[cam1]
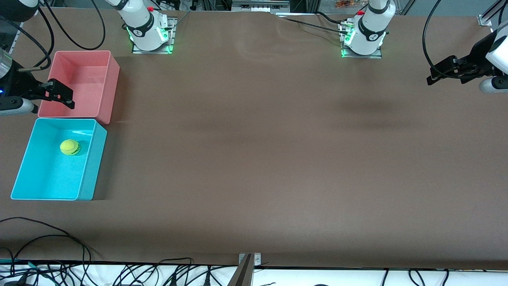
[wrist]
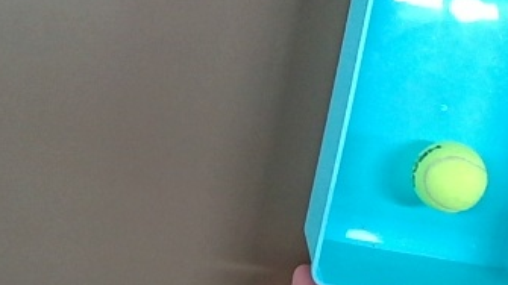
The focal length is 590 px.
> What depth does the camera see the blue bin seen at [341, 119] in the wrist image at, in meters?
~0.487 m
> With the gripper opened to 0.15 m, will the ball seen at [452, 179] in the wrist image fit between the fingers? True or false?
True
